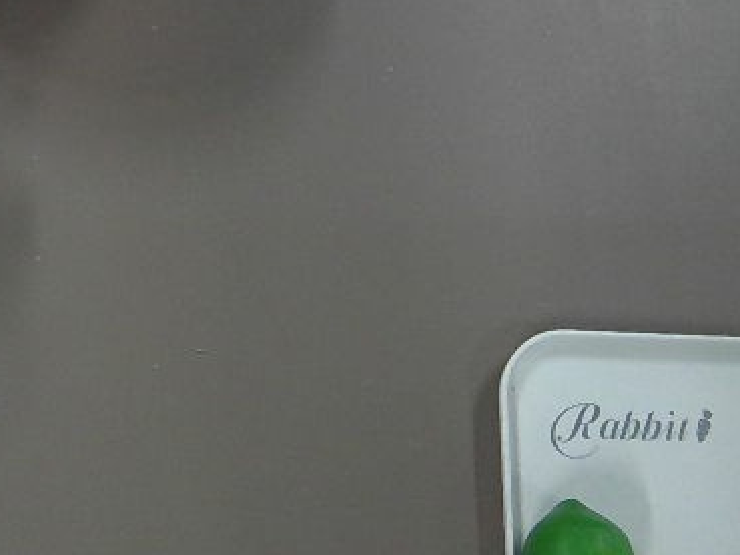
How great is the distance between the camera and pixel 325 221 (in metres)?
0.474

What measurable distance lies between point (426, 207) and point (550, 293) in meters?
0.078

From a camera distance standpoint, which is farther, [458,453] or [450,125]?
[450,125]

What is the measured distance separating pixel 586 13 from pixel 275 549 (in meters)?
0.338

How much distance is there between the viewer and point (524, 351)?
1.557 feet

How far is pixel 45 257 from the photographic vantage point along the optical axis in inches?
17.29

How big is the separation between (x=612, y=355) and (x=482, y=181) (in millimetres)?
111

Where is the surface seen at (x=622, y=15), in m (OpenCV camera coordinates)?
(0.144, -0.150, 0.540)

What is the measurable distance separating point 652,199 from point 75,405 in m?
0.320

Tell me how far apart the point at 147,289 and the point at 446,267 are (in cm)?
15.2

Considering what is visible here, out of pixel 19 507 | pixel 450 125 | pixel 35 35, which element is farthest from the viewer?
pixel 450 125

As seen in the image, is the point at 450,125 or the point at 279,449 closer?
the point at 279,449

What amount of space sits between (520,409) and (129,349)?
194mm

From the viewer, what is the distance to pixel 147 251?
1.479ft

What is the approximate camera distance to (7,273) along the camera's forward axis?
433 mm

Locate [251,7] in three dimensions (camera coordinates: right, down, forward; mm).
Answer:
(-63, -145, 491)

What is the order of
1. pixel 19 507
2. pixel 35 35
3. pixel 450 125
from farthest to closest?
pixel 450 125, pixel 35 35, pixel 19 507

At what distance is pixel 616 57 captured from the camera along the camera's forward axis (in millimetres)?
533

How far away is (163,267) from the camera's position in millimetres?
451

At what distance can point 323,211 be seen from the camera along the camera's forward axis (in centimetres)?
47.5

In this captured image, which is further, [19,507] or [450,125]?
[450,125]

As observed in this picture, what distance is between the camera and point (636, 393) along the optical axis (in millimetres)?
489

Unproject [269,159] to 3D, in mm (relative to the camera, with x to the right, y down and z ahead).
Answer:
(-51, -61, 475)
